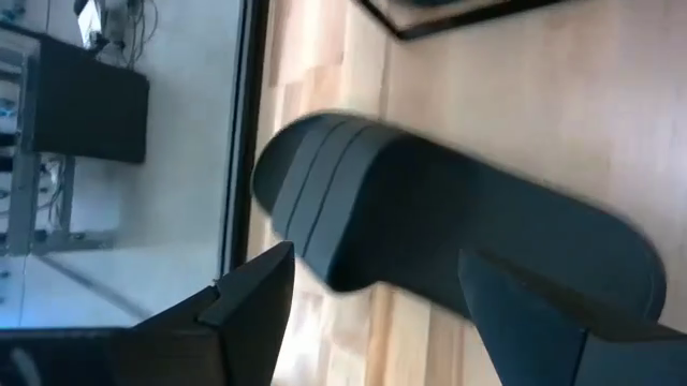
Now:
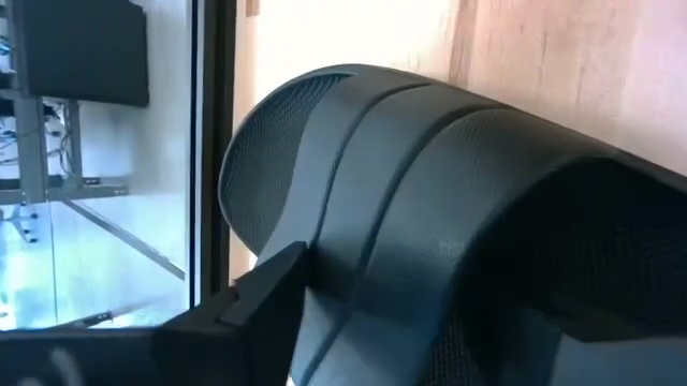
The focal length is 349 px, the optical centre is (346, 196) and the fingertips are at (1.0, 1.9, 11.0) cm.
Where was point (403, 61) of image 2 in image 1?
[353, 108]
